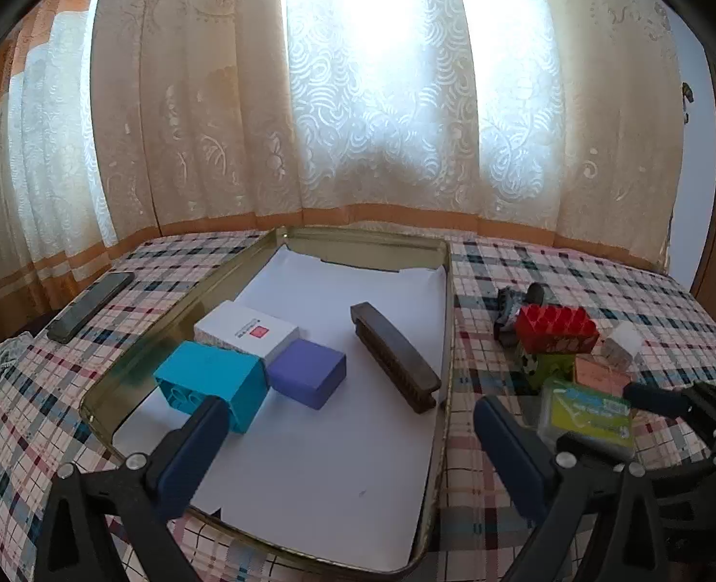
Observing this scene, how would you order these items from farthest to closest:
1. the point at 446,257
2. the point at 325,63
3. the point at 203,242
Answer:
the point at 203,242, the point at 325,63, the point at 446,257

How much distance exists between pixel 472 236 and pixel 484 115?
0.638 ft

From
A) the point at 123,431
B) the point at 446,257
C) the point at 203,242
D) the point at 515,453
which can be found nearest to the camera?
the point at 515,453

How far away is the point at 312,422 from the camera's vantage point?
0.162 meters

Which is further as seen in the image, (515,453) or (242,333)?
(242,333)

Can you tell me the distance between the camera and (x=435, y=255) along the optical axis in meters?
0.297

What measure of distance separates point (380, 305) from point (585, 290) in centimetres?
28.9

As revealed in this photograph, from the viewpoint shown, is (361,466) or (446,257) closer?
(361,466)

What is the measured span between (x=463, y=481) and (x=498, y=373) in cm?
9.7

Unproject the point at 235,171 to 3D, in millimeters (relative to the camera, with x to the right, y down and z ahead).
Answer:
(-200, -201, 430)

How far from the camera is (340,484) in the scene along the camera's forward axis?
12.7 centimetres

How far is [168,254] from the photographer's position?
16.53 inches

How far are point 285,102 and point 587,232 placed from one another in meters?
0.530

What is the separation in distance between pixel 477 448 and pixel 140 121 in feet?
2.160

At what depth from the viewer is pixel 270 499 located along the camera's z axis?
0.117 m

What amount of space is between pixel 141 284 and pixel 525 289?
502mm

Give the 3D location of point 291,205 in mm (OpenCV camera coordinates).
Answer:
(-104, -138, 449)

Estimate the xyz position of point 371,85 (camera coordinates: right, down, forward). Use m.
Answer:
(0.022, -0.309, 0.365)

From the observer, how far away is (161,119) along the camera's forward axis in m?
0.366

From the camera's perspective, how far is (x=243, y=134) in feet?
1.261

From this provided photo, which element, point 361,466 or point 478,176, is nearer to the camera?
point 361,466

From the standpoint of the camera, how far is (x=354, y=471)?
0.438 ft

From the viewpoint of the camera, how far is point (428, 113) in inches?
13.77
